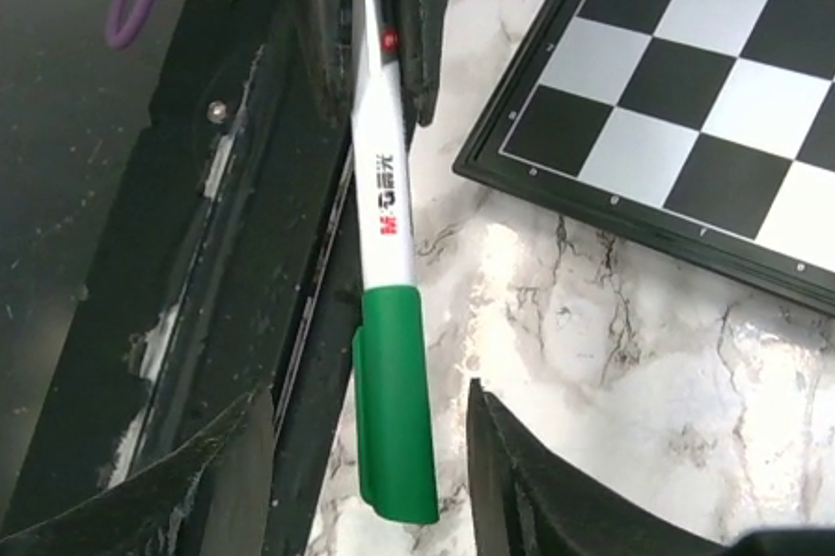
**Question:** Considering only width, is the green cap @ column 397, row 471 too wide to pass between fingers opened to 28 mm? Write 1 for yes and 0 for no.
**Answer:** 0

**Question:** Relative to the board @ column 744, row 86, is the green cap @ column 397, row 471 farther from or closer to the camera?
**Answer:** closer

**Question:** To get the board @ column 744, row 86 over to the green cap @ column 397, row 471, would it have to go right or left in the image?
**Answer:** left

**Question:** Please state whether the green cap @ column 397, row 471 is down or up from the board @ column 744, row 86 in the image frame.
**Answer:** down

